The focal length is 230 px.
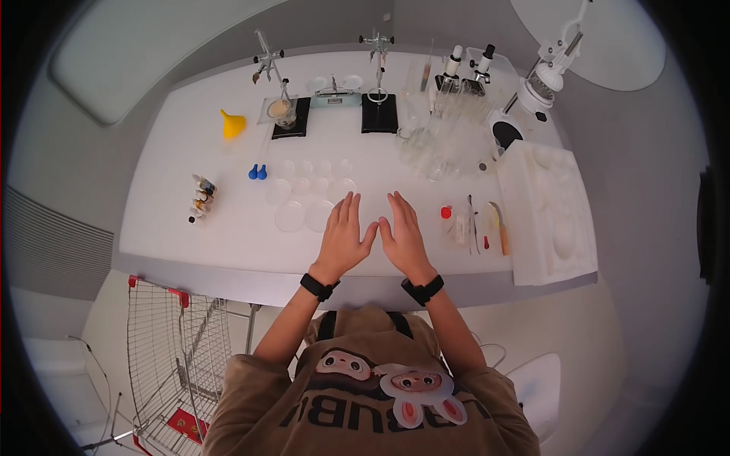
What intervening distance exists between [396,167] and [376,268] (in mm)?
318

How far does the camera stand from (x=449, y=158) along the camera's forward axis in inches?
27.05

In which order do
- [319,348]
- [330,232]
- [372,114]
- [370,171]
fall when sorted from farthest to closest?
1. [372,114]
2. [370,171]
3. [330,232]
4. [319,348]

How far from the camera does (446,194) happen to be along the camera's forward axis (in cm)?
68.5

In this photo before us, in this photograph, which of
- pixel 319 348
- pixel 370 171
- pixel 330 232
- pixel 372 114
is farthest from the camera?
pixel 372 114

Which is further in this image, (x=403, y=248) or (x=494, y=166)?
(x=494, y=166)

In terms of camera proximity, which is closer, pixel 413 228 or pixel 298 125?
pixel 413 228

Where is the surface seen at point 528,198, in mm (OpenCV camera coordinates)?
(498, -81, 554)

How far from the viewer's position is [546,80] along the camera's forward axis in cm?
40.0

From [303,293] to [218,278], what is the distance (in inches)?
19.32

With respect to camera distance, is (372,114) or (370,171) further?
(372,114)

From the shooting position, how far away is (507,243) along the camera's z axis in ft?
2.09

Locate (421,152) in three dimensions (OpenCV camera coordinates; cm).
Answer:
(19.6, -23.4, 69.3)

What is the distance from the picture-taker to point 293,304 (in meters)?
0.39

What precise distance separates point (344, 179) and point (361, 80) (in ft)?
1.24

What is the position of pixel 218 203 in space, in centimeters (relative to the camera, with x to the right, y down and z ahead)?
(-49.6, -8.2, 71.0)

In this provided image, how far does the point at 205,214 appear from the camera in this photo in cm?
67.3

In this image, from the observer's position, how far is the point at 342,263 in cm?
41.4

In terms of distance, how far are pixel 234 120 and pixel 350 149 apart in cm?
48.9

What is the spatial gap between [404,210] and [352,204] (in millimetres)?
105

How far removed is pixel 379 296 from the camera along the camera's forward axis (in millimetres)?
646

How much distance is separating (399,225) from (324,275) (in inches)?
6.50

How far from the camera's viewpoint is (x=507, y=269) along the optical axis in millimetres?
637
